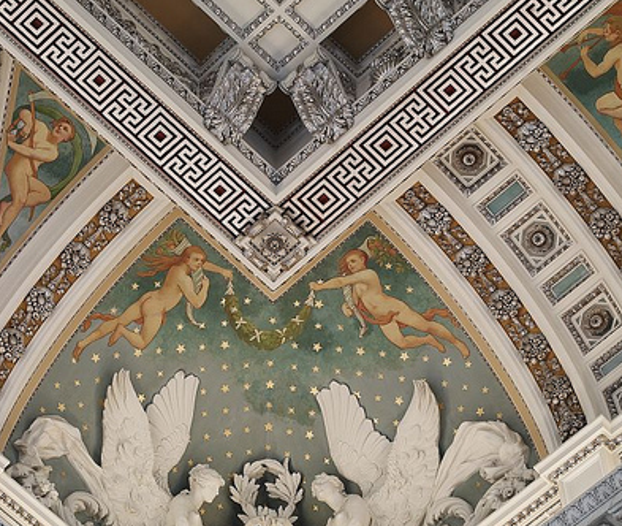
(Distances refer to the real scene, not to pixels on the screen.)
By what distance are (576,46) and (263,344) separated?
135 inches

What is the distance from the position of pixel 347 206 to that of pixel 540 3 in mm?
2064

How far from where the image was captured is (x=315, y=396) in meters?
16.2

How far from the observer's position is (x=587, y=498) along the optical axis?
13.4 meters

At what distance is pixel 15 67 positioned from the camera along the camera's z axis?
15482mm

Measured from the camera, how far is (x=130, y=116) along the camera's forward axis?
14873 millimetres

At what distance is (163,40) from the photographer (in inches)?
604

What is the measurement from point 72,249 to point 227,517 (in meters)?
2.48

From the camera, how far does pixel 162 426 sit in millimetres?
15944

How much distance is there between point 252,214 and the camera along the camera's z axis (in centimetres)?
1504

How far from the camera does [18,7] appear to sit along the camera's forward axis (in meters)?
14.5

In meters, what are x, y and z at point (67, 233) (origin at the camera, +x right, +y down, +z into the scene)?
(-1.91, -0.23, 15.65)

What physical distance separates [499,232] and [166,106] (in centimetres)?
287

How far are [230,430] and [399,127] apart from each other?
118 inches

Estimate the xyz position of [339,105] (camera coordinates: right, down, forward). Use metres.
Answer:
(0.21, -1.15, 14.72)

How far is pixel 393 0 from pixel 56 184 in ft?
10.3

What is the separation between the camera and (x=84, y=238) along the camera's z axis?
15.8 metres

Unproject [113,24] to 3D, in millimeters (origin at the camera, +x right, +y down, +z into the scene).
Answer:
(-1451, -1746, 14719)
